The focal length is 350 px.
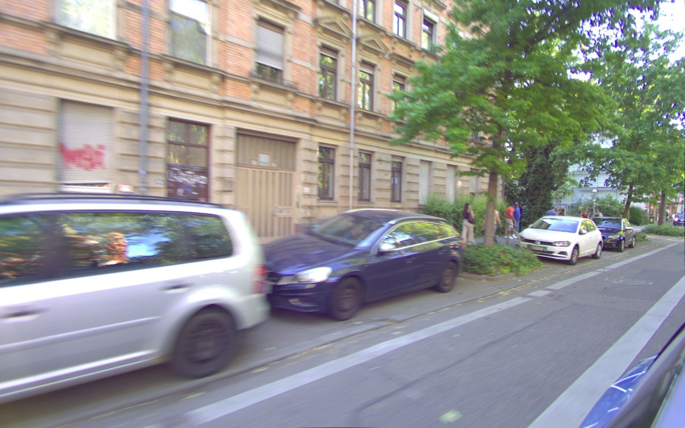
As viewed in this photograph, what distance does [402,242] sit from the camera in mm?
6082

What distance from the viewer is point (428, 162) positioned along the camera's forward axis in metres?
17.4

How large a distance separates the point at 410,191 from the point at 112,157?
37.8ft

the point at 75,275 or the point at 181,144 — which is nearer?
the point at 75,275

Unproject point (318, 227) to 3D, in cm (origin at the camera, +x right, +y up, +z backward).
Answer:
(-37, -32, -652)

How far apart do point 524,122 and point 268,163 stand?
299 inches

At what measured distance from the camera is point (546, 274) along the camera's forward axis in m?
8.89

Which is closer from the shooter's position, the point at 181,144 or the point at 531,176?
the point at 181,144

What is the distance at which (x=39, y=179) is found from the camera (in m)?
7.77

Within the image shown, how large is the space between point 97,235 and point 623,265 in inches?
517

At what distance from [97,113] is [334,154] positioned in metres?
7.55

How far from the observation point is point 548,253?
37.0 feet

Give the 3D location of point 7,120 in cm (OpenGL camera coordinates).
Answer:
(-693, 180, -743)

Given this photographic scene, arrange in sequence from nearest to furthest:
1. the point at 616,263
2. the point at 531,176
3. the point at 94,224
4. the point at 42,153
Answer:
the point at 94,224, the point at 42,153, the point at 616,263, the point at 531,176

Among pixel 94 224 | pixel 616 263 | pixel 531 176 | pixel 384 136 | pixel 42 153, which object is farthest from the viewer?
pixel 531 176

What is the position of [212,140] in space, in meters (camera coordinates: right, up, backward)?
(-3.68, 1.96, -10.41)

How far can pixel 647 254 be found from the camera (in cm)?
1342

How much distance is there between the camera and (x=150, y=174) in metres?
9.22

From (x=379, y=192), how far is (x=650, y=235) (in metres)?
20.7

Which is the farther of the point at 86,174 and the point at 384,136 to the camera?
the point at 384,136

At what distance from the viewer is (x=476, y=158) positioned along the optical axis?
10.8 m

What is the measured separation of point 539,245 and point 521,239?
1.10m

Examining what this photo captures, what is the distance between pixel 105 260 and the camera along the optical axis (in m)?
3.99
